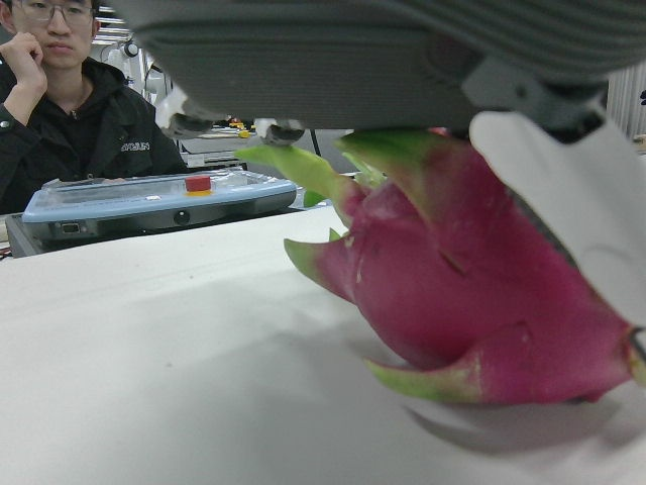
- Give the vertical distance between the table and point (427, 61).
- It's 118 mm up.
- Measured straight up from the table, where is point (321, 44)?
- It's 121 mm up.
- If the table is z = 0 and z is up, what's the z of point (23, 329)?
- It's 0 mm up.
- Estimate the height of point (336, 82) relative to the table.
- Its height is 115 mm.
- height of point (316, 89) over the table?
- It's 114 mm up.
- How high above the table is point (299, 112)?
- Its height is 109 mm.
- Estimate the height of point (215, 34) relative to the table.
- Its height is 122 mm.
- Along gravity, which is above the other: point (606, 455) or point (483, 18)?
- Point (483, 18) is higher.
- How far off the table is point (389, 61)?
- Its height is 118 mm.
